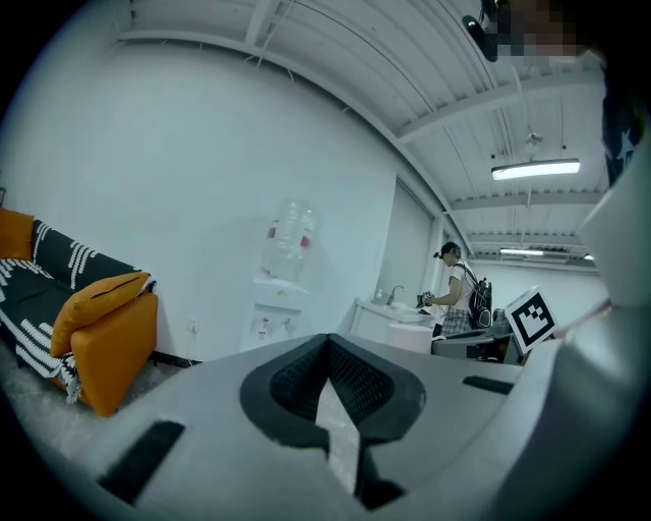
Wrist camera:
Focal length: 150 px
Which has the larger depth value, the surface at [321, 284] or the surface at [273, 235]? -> surface at [321, 284]
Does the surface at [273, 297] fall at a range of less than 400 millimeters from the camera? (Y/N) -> N.
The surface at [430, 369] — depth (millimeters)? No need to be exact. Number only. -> 57
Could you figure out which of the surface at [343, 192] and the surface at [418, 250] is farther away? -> surface at [418, 250]
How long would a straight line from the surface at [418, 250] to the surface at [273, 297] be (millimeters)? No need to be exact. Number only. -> 2510
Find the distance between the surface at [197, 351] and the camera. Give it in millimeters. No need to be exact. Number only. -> 788
